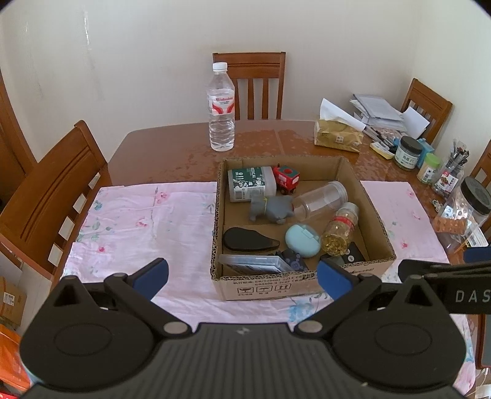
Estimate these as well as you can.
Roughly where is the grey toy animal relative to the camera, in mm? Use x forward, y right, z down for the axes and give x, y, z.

360, 46, 5

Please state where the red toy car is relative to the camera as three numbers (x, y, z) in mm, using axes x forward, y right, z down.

403, 78, -50

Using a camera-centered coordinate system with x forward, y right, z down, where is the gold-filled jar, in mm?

309, 139, 35

